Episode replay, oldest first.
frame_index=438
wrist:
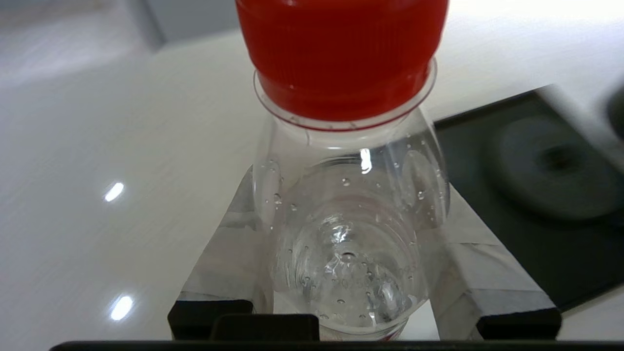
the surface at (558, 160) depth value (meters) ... 0.386
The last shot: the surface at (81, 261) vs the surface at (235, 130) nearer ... surface at (81, 261)
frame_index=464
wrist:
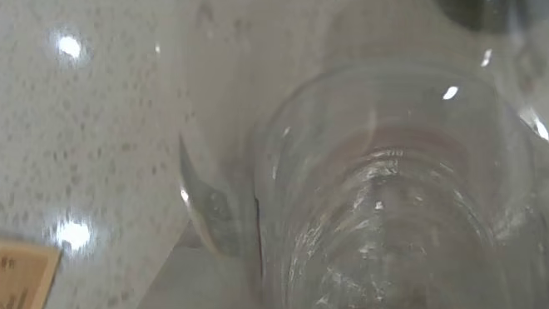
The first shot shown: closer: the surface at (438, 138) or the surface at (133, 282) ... surface at (133, 282)
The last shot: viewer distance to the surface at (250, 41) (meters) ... 0.265
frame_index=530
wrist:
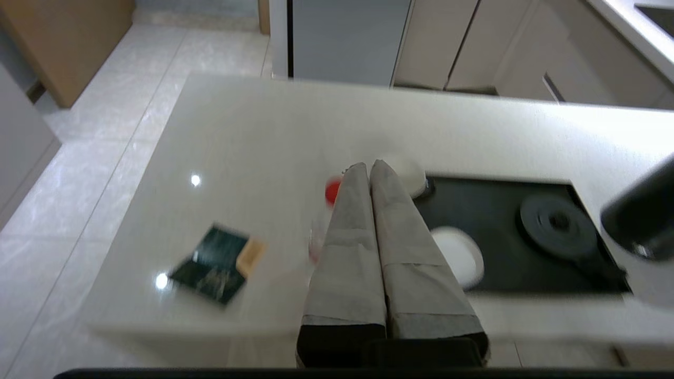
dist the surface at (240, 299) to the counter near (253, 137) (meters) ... 0.347
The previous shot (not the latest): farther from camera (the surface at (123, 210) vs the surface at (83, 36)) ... surface at (83, 36)
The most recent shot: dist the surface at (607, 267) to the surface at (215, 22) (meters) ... 2.896
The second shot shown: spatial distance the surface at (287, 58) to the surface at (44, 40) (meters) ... 0.118
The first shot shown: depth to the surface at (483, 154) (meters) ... 0.408
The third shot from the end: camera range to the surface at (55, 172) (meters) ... 0.416
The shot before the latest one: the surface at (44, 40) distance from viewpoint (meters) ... 0.276
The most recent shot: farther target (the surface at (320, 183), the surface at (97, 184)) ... surface at (97, 184)
